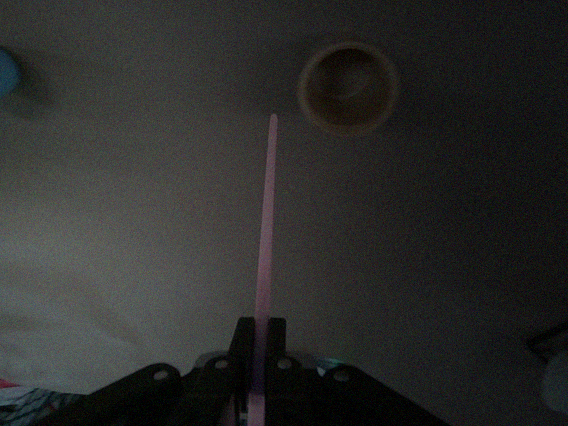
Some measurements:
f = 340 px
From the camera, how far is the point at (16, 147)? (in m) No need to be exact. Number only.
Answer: 0.49
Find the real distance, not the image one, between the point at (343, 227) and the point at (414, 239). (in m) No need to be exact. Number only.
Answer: 0.11
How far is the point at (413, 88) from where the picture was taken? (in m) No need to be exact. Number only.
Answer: 0.40
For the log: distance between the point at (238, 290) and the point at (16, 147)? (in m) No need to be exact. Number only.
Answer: 0.40
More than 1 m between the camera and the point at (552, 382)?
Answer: nope
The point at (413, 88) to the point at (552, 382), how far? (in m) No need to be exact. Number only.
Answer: 0.48
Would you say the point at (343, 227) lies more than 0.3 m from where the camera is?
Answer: yep
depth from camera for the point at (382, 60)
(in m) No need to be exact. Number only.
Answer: 0.28
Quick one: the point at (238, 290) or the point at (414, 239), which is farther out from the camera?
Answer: point at (238, 290)
